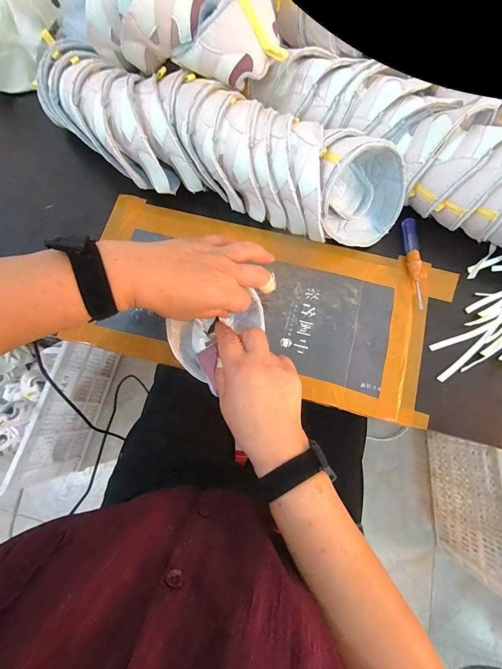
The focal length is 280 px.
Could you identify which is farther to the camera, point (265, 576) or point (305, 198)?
point (305, 198)

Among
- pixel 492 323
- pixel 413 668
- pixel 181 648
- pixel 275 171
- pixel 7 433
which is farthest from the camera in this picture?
pixel 7 433

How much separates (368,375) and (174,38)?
0.414m

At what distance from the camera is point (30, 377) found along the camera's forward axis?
0.851 m

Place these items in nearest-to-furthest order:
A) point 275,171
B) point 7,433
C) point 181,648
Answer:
point 181,648 → point 275,171 → point 7,433

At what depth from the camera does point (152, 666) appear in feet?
0.491

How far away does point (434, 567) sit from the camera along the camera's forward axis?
0.901 meters

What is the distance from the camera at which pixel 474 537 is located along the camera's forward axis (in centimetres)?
77.3

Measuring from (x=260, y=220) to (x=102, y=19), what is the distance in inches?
10.11

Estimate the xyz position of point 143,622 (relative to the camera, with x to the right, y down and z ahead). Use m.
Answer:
(-0.064, 0.171, 0.166)

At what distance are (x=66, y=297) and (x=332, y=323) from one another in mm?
272

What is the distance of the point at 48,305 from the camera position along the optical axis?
203mm

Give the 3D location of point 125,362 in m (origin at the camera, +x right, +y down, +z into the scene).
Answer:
(-0.492, 0.111, 1.096)

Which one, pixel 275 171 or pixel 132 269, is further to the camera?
pixel 275 171

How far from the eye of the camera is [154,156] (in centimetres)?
33.4

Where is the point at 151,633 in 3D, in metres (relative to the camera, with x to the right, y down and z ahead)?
(-0.058, 0.173, 0.162)

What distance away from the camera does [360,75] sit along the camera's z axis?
0.305 meters

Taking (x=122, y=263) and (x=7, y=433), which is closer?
(x=122, y=263)

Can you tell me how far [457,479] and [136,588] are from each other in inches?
43.06

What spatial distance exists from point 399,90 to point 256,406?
366mm

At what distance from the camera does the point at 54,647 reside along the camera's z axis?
14.7 centimetres

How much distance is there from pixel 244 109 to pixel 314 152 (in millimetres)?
93

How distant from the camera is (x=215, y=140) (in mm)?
303
